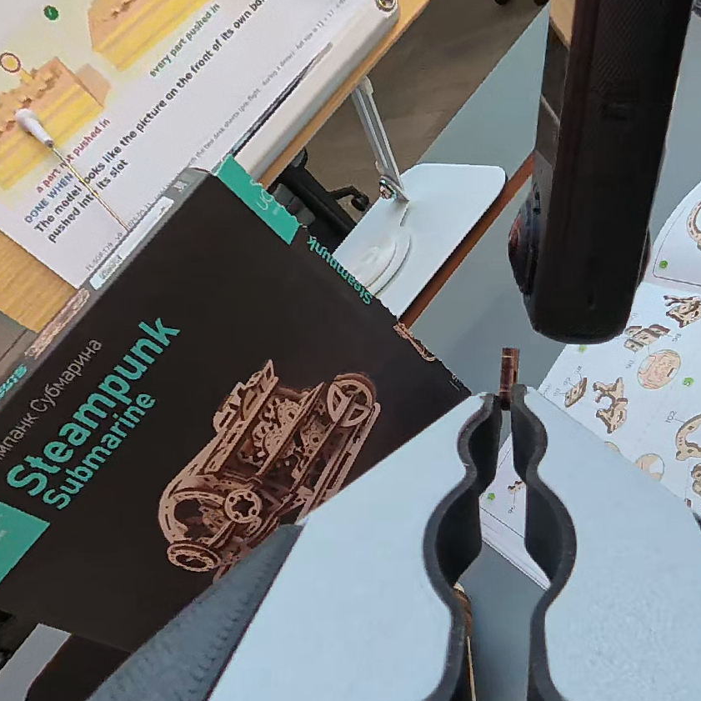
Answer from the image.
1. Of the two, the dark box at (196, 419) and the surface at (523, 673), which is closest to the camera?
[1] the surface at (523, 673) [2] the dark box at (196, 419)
[1] the surface at (523, 673)
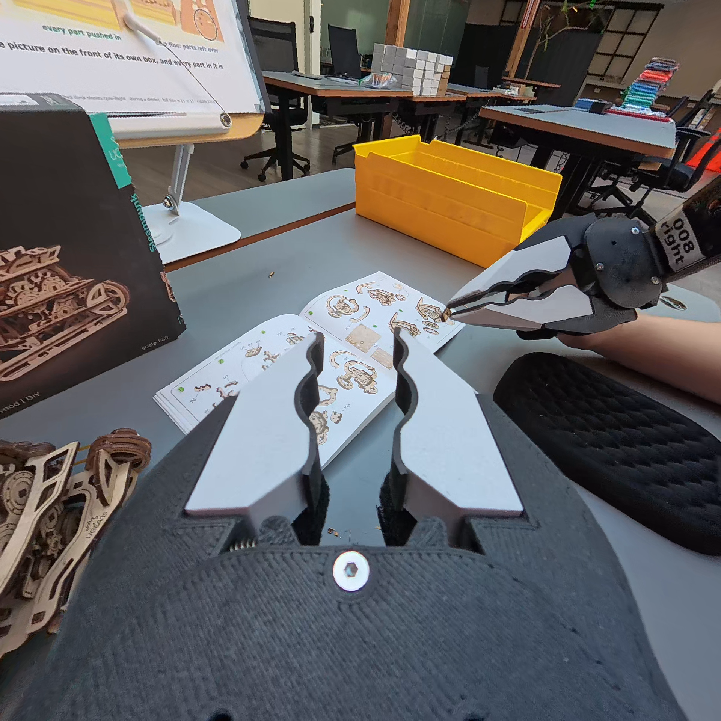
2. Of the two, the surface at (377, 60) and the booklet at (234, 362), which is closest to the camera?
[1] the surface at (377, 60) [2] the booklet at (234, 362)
[2] the booklet at (234, 362)
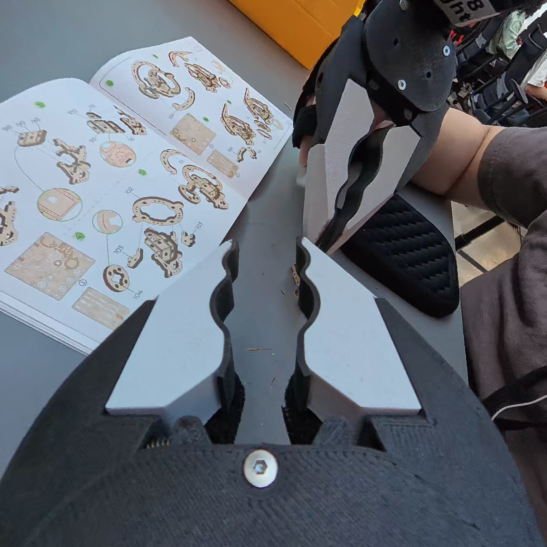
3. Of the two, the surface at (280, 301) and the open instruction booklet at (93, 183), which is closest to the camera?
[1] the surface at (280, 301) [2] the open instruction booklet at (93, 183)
[2] the open instruction booklet at (93, 183)
